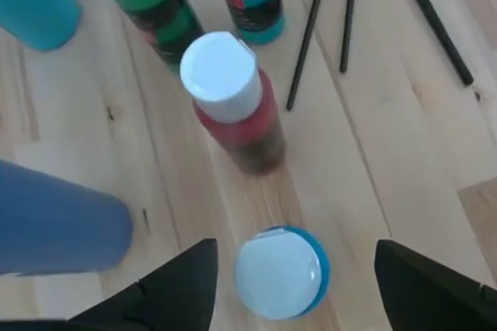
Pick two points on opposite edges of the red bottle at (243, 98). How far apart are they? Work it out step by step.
Physical span ≈ 3.2 cm
Edge pixels: (200, 121), (271, 85)
Apparent span = √((271 - 200)² + (121 - 85)²) = 80 px
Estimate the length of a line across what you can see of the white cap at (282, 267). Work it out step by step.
Physical span ≈ 2.8 cm
Edge pixels: (282, 225), (282, 319)
Apparent span = 319 - 225 = 94 px
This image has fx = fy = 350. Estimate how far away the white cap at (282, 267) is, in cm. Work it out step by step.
Distance = focal length × physical span / apparent span = 350 × 2.8 / 94 = 10.4 cm
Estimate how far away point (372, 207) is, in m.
0.200
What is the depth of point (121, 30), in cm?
24.2
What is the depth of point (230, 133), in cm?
14.3
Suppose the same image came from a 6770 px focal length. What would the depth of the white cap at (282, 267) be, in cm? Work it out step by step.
Distance = focal length × physical span / apparent span = 6770 × 2.8 / 94 = 201.7 cm
